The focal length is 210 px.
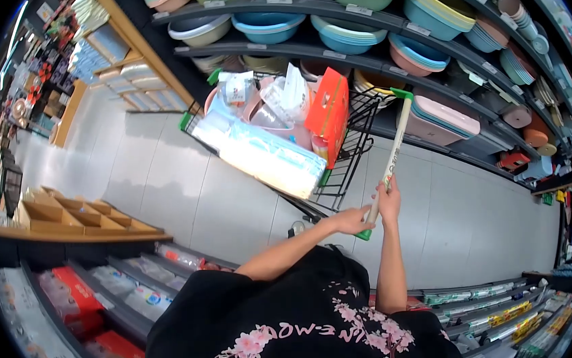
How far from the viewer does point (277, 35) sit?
851 mm

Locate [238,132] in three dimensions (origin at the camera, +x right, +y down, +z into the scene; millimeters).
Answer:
(-154, -148, 650)

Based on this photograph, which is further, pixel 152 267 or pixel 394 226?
pixel 152 267

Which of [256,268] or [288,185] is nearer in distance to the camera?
[256,268]

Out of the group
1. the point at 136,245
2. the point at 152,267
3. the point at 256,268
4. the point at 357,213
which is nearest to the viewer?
the point at 256,268

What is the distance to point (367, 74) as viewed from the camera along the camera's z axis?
1046mm

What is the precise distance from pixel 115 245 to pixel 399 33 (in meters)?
1.873

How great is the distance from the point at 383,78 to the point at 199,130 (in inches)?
40.10

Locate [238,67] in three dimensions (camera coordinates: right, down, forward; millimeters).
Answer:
(-325, -741, 1234)

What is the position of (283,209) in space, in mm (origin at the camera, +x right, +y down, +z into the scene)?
(-15, 211, 1427)

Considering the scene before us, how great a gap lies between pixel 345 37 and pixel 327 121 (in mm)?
480

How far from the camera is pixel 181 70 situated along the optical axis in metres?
1.153

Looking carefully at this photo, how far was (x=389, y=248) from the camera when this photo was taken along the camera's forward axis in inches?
17.20

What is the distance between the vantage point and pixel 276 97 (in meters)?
0.702

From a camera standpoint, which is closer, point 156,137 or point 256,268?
point 256,268

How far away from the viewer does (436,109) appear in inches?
37.93

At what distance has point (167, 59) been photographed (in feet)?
3.316

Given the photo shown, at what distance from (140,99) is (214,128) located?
4.613ft

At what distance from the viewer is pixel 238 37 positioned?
0.931 metres

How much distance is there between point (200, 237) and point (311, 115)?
1219 mm

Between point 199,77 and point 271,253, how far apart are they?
4.435 ft

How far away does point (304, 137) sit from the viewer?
26.12 inches

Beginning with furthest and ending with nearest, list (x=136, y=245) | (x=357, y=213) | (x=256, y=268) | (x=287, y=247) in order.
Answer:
(x=136, y=245)
(x=357, y=213)
(x=287, y=247)
(x=256, y=268)
